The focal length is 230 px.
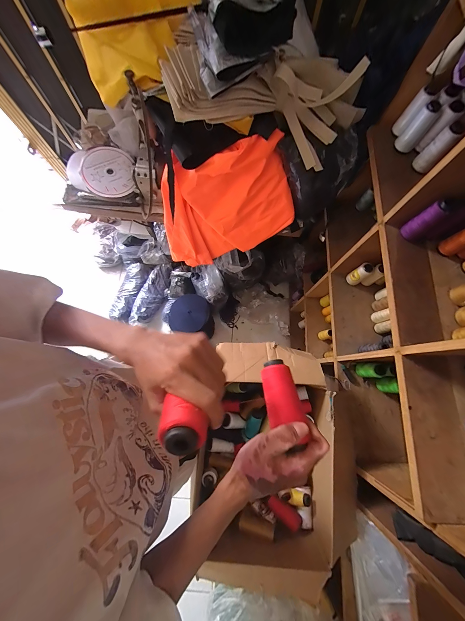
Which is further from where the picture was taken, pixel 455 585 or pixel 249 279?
pixel 249 279

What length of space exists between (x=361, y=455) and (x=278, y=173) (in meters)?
0.991

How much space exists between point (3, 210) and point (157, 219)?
1411mm

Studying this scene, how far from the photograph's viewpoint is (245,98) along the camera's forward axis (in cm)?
60.5

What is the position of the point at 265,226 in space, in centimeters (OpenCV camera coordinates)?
(12.5, -31.9, 88.3)

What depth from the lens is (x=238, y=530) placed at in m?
0.676

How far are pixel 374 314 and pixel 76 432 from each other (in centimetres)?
92.5

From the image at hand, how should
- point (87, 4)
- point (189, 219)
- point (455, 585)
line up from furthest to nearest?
1. point (189, 219)
2. point (87, 4)
3. point (455, 585)

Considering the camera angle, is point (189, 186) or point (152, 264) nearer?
point (189, 186)

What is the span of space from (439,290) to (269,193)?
0.570 metres

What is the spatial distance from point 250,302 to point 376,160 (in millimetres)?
972

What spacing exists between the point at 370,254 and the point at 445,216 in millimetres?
304

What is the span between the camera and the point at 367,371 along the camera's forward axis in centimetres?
75.2

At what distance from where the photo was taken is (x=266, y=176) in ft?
2.548

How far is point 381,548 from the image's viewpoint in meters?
0.637

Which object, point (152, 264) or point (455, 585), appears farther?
point (152, 264)

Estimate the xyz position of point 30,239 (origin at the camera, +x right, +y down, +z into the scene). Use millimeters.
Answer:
(-1424, -502, 1644)

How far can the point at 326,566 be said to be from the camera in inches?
22.70

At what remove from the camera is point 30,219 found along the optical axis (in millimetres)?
1572

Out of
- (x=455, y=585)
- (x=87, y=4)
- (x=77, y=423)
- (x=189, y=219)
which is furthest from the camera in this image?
(x=189, y=219)

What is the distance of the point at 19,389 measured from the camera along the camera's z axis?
0.720ft

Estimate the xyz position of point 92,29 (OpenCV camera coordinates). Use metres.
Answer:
(-0.342, -0.689, 0.573)

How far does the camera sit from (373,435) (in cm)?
80.0
